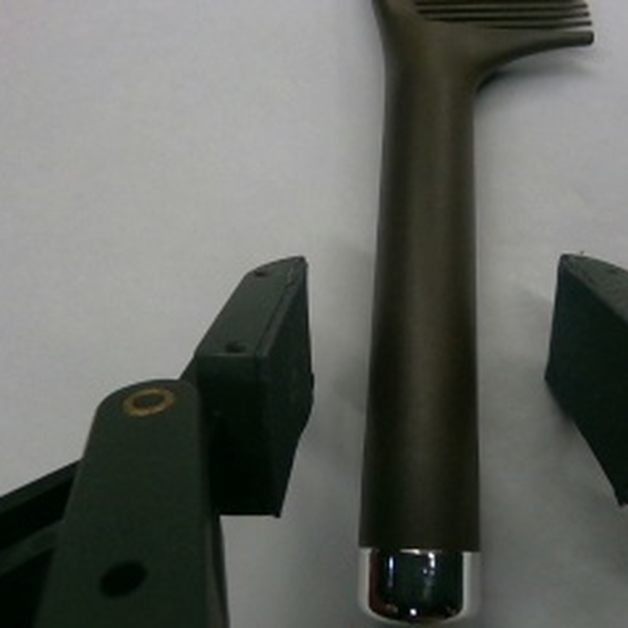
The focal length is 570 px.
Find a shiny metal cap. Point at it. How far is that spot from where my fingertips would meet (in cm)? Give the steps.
Where the fingertips would meet: pixel (436, 346), depth ≈ 11.2 cm
Shiny metal cap: pixel (417, 590), depth ≈ 8.2 cm
Forward = object depth − fingertip depth = 8.2 − 11.2 = -3.0 cm
Right of the fingertips ≈ -0.5 cm
Down from the fingertips ≈ 3.3 cm
Total distance = √(forward² + right² + down²) = √((-3.0)² + (-0.5)² + 3.3²) = 4.5 cm
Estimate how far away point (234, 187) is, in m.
0.130
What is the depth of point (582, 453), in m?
0.100
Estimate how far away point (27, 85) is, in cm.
15.0
